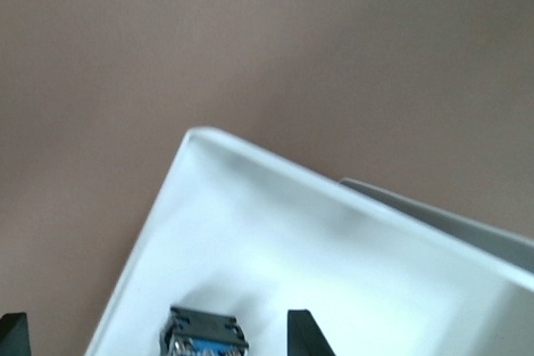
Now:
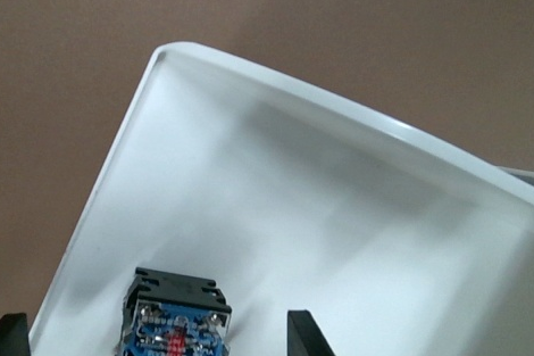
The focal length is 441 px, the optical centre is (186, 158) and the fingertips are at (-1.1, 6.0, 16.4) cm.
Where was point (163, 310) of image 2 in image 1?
[193, 345]
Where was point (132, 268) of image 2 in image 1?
[167, 307]
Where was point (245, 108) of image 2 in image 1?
[261, 178]
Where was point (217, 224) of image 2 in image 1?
[237, 271]
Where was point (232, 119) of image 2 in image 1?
[250, 187]
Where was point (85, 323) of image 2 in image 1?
[129, 351]
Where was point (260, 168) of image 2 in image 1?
[274, 226]
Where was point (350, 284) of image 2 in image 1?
[351, 321]
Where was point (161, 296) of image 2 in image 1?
[192, 333]
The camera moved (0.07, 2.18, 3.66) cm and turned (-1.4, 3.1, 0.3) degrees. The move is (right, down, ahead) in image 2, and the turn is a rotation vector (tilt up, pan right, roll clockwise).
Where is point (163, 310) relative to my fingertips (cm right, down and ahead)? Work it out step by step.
Same point in image 1: (193, 345)
Lens distortion: small
Without the rotation = (193, 345) rotated by (1.4, -3.1, -0.3) degrees = (170, 333)
Parallax in y = 333 - 310 = 23 px
Pixels from centre = 333 - 158 = 175 px
Depth = (focal length × move down - pixels from centre × move ahead) / parallax = (441 × 2.18 - 175 × 3.66) / 23 = (961.38 - 640.5) / 23 = 320.88 / 23 = 14.0 cm
Right of the camera = (x - centre x) × depth / focal length = (163 - 186) × 14.0 / 441 = -0.7 cm
Down from the camera = (y - centre y) × depth / focal length = (310 - 158) × 14.0 / 441 = 4.8 cm
From the fingertips = (right, down, depth) - fingertips = (-0.7, 4.8, 14.0) - (-1.1, 6.0, 16.4) = (0.4, -1.2, -2.4) cm
Is that point where the fingertips would close? maybe
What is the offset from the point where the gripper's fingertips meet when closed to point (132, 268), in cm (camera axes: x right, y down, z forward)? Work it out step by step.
Same point in image 1: (167, 307)
Lens distortion: small
Without the rotation = (167, 307) rotated by (1.4, -3.1, -0.3) degrees = (144, 296)
Parallax in y = 296 - 268 = 28 px
Pixels from centre = 296 - 158 = 138 px
Depth = (focal length × move down - pixels from centre × move ahead) / parallax = (441 × 2.18 - 138 × 3.66) / 28 = (961.38 - 505.08) / 28 = 456.3 / 28 = 16.3 cm
Right of the camera = (x - centre x) × depth / focal length = (132 - 186) × 16.3 / 441 = -2.0 cm
Down from the camera = (y - centre y) × depth / focal length = (268 - 158) × 16.3 / 441 = 4.1 cm
From the fingertips = (right, down, depth) - fingertips = (-2.0, 4.1, 16.3) - (-1.1, 6.0, 16.4) = (-0.9, -1.9, -0.1) cm
Is that point where the fingertips would close? no
